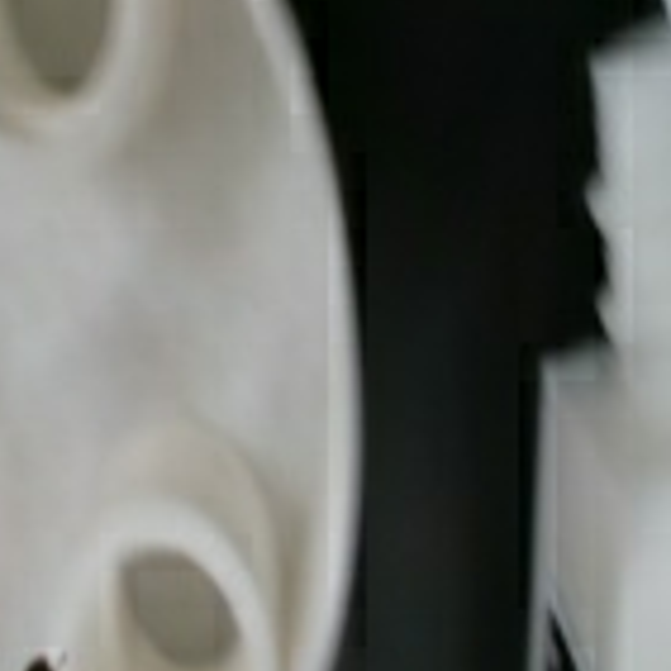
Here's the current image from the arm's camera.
Let me know the depth of the spot at (563, 292).

13.5 cm

If I drew a straight line from the spot at (235, 397) to the spot at (97, 287), how long would it be?

2.6 cm

how far the spot at (130, 402) from the spot at (563, 292)

7.8 cm

Could you tell me how far apart the spot at (373, 183) and the spot at (140, 544) really are?

5.3 cm

